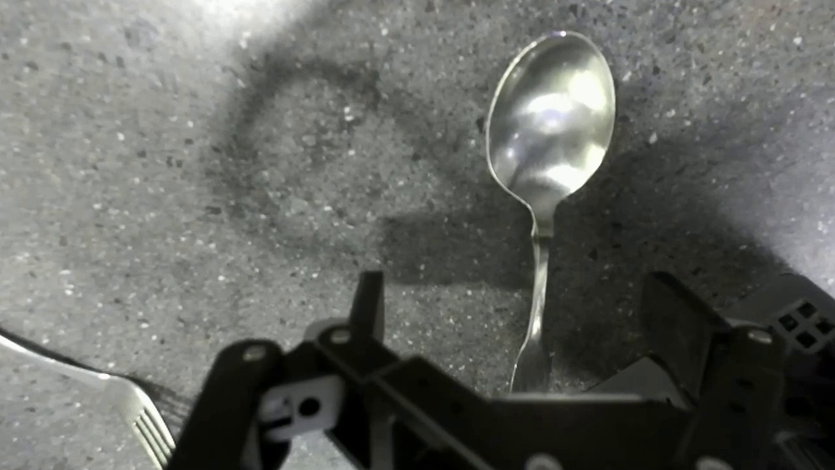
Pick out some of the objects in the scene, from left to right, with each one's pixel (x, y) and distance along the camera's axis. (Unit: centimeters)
1. silver metal fork: [128, 399]; 21.3 cm
2. silver metal spoon: [550, 123]; 14.7 cm

